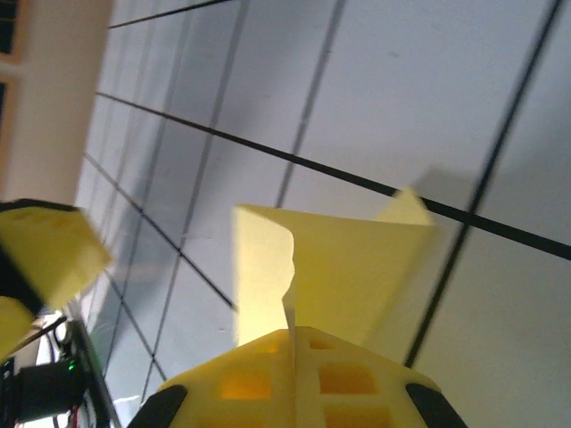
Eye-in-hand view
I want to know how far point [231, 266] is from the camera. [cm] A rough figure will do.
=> Approximately 23 centimetres.
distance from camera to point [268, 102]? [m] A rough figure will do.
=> Approximately 0.22 metres.
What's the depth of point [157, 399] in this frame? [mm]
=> Approximately 60 millimetres.
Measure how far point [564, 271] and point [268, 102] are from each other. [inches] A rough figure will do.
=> Approximately 7 inches.
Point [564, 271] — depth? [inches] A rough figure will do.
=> Approximately 4 inches.
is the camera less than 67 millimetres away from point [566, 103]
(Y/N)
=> N.
